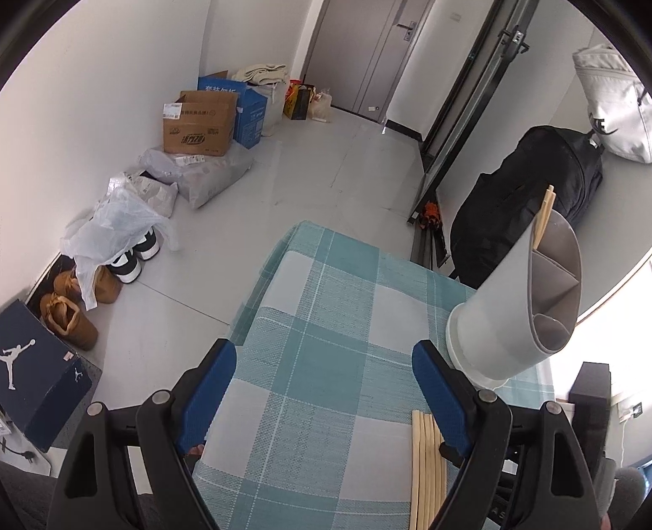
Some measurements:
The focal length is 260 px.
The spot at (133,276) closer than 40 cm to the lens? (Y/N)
N.
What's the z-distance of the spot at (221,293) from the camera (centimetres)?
68.3 cm.
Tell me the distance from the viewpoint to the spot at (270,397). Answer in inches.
7.0 in.
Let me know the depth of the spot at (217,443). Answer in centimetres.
14.2 cm.
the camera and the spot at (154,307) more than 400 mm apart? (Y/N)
Y.
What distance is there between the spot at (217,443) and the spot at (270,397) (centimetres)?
5.6 cm.
